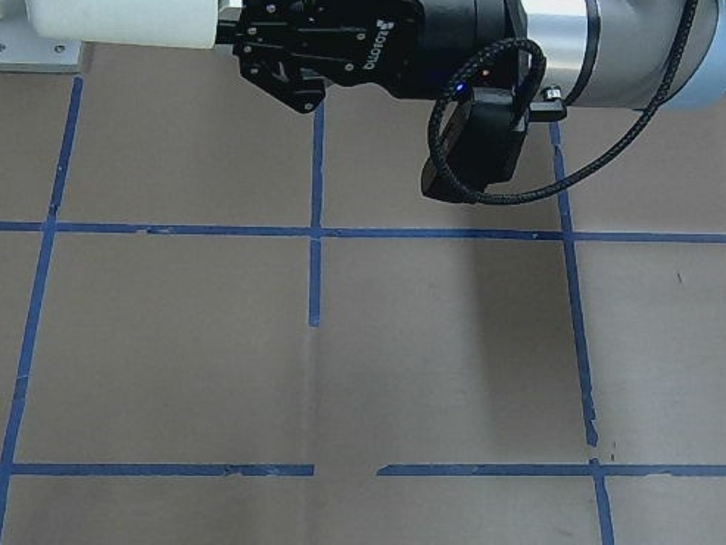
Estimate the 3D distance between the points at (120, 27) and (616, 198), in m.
0.62
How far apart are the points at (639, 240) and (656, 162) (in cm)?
9.8
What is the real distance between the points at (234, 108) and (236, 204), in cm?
11.6
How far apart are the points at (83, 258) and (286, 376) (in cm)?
22.5
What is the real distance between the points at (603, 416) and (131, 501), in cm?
40.3
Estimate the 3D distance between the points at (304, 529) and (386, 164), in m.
0.37
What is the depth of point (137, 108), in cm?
103.4
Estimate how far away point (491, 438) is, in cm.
87.3
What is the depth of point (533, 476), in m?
0.86
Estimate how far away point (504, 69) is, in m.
0.57
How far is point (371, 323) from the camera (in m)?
0.92
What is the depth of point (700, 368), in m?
0.91
